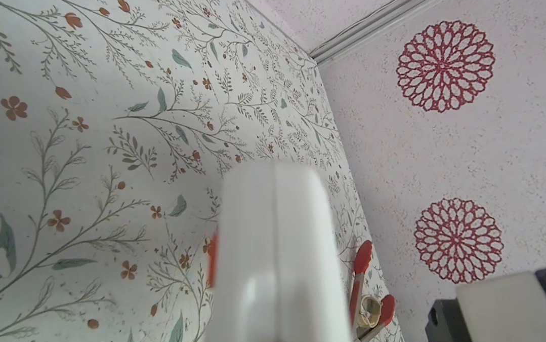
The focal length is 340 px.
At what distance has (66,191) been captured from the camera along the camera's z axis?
0.810 ft

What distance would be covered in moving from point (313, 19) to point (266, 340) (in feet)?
2.821

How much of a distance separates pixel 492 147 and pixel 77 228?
792mm

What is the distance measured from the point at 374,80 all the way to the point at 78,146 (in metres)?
0.772

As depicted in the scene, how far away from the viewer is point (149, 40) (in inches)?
14.67

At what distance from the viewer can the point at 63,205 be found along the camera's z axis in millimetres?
242

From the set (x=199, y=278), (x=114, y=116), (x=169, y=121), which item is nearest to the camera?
(x=114, y=116)

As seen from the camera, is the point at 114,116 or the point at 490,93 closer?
the point at 114,116

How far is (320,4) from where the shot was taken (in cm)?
78.2

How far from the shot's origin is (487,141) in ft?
2.432

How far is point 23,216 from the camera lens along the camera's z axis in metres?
0.219

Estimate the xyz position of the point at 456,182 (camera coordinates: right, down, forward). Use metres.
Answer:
(0.412, 0.021, 0.769)

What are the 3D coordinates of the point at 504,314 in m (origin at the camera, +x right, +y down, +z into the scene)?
(0.060, 0.035, 0.091)

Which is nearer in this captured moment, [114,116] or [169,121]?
[114,116]

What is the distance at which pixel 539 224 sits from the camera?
2.248 ft

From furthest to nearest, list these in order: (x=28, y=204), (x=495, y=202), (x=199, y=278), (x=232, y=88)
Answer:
(x=495, y=202), (x=232, y=88), (x=199, y=278), (x=28, y=204)

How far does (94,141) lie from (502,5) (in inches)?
34.11

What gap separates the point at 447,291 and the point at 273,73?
582mm

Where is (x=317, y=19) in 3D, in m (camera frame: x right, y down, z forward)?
(0.109, -0.358, 0.831)

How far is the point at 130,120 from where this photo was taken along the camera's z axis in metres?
0.316

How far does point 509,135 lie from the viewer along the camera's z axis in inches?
28.38

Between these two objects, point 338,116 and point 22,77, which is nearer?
point 22,77

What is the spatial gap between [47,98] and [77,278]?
12.8 cm
